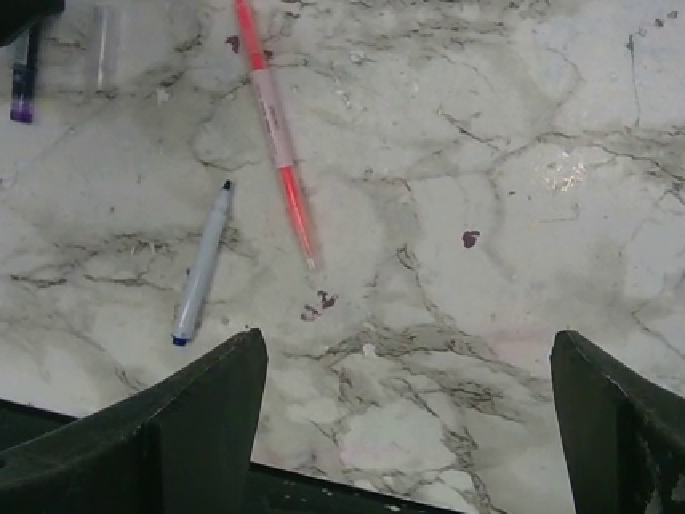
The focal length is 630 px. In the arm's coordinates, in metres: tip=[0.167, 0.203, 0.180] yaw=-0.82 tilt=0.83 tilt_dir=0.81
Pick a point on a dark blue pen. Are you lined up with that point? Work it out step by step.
Dark blue pen: pixel (26, 60)
Where the gripper would land, going straight down: (444, 291)
Error right in the picture ≈ -0.212 m
Error up in the picture ≈ 0.121 m
Picture right, in the arm's axes = (cos(yaw), sin(yaw)) = (cos(-0.82), sin(-0.82)) = (0.682, -0.731)
Picture up, in the arm's axes = (-sin(yaw), cos(yaw)) = (0.731, 0.682)
Move = error right × picture right + error up × picture up = -0.212 × (0.682, -0.731) + 0.121 × (0.731, 0.682) = (-0.056, 0.237) m
Target = tip + move = (0.167, 0.203) + (-0.056, 0.237) = (0.111, 0.440) m
Distance to move = √((-0.056)² + 0.237²) = 0.244 m
Lined up (within 0.02 m)? 0.244 ≥ 0.02, so no
